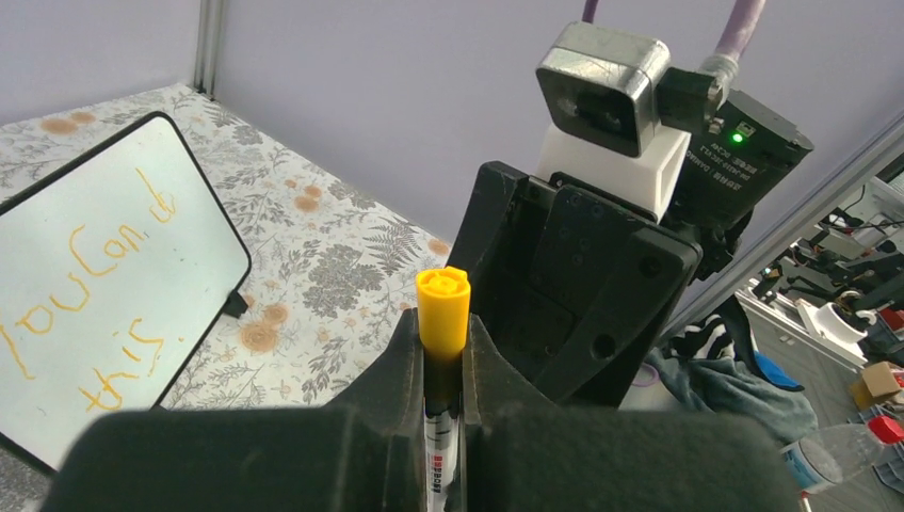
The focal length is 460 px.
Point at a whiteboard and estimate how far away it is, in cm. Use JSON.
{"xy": [127, 258], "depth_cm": 40.8}
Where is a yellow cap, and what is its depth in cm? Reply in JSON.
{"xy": [444, 287], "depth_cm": 9.8}
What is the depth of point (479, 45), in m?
0.717
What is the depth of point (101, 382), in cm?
37.7
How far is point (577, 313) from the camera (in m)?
0.197
